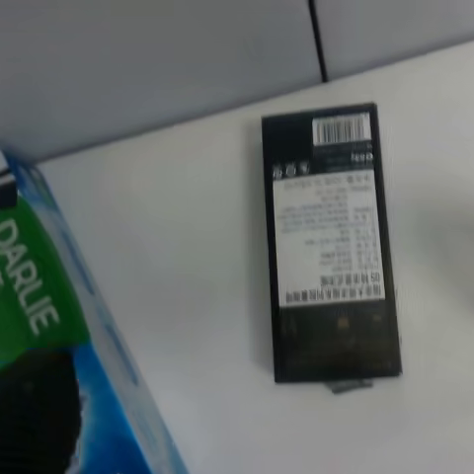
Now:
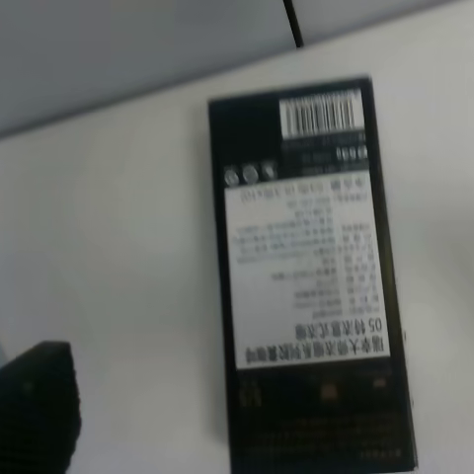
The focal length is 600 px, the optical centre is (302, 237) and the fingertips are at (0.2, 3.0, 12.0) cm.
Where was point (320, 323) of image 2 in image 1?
[337, 275]
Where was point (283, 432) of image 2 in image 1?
[311, 350]
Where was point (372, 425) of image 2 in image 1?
[372, 346]
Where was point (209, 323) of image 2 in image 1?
[255, 283]
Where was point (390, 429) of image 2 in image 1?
[384, 348]
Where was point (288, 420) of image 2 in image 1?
[315, 342]
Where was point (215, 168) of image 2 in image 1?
[266, 166]
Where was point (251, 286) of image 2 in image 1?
[290, 249]
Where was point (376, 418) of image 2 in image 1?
[375, 341]
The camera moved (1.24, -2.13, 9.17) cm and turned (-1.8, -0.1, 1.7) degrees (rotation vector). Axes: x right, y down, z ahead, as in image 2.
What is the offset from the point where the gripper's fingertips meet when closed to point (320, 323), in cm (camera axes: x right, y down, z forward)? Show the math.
Same point in image 1: (337, 275)
Lens distortion: small
Without the rotation = (337, 275) rotated by (1.8, 0.1, -1.7) degrees = (339, 255)
Disparity in y = 255 − 323 = -68 px
Pixels from centre = 255 − 237 = 18 px
Depth = (focal length × move down − pixels from centre × move ahead) / disparity = (600 × (-2.13) − 18 × 9.17) / (-68) = (-1278 − 165.06) / (-68) = -1443.06 / (-68) = 21.2 cm
Right of the camera = (x − centre x) × depth / focal length = (320 − 302) × 21.2 / 600 = 0.6 cm
Down from the camera = (y − centre y) × depth / focal length = (323 − 237) × 21.2 / 600 = 3.0 cm
Offset = (right, down, depth) − fingertips = (0.6, 3.0, 21.2) − (0.2, 3.0, 12.0) = (0.4, 0.0, 9.2) cm
Between the fingers? no
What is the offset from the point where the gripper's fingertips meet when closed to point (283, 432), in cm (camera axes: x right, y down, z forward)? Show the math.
Same point in image 1: (311, 350)
Lens distortion: small
Without the rotation = (311, 350) rotated by (1.8, 0.1, -1.7) degrees = (315, 330)
Disparity in y = 330 − 432 = -102 px
Pixels from centre = 330 − 237 = 93 px
Depth = (focal length × move down − pixels from centre × move ahead) / disparity = (600 × (-2.13) − 93 × 9.17) / (-102) = (-1278 − 852.81) / (-102) = -2130.81 / (-102) = 20.9 cm
Right of the camera = (x − centre x) × depth / focal length = (283 − 302) × 20.9 / 600 = -0.7 cm
Down from the camera = (y − centre y) × depth / focal length = (432 − 237) × 20.9 / 600 = 6.8 cm
Offset = (right, down, depth) − fingertips = (-0.7, 6.8, 20.9) − (0.2, 3.0, 12.0) = (-0.9, 3.8, 8.9) cm
Between the fingers? no
